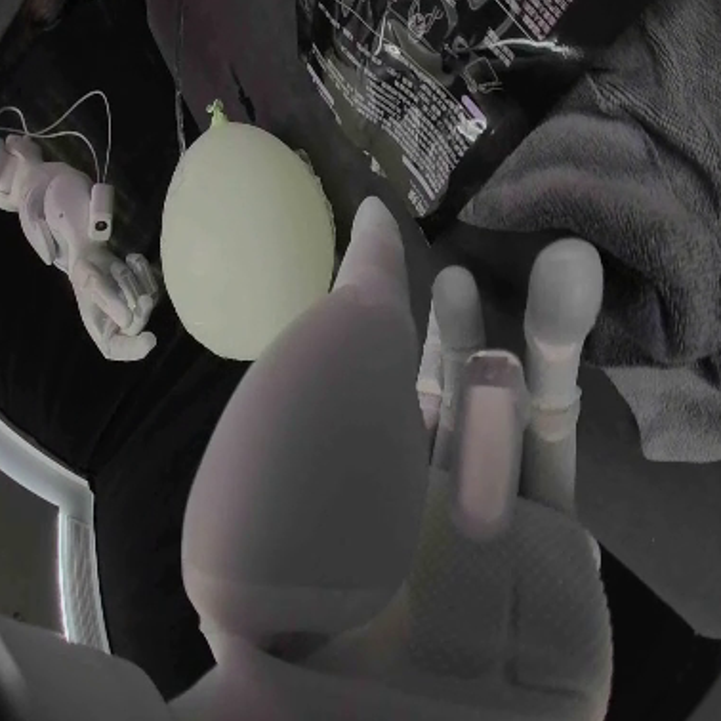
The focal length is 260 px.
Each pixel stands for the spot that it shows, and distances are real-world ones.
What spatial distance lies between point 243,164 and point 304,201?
52 millimetres

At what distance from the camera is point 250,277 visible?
0.577ft

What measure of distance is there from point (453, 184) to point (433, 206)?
0.062 ft

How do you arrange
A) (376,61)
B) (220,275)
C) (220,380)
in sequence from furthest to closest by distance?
(220,380)
(220,275)
(376,61)

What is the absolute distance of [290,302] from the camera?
19.8cm

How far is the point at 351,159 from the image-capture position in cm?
16.0

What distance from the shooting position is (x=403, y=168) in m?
0.116

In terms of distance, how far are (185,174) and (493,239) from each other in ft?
0.684

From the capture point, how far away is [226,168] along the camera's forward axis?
0.154 meters

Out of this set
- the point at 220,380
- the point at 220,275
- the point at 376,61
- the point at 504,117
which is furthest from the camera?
the point at 220,380

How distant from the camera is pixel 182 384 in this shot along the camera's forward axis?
104.4 centimetres

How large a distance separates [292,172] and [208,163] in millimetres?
65

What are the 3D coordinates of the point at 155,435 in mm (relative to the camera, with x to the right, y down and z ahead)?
(-952, 290, 983)

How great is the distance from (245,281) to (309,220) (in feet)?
0.207

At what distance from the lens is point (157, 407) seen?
105.2 centimetres

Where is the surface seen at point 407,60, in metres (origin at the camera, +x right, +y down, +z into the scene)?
(0.017, -0.096, 0.075)

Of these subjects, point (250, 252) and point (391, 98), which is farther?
point (250, 252)

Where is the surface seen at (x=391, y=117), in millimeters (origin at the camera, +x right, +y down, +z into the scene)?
(14, -91, 100)

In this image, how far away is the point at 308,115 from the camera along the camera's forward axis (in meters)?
0.161

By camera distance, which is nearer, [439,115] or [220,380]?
[439,115]

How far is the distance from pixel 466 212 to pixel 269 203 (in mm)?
135

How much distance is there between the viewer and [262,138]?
0.166 m

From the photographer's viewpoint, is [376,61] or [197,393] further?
[197,393]
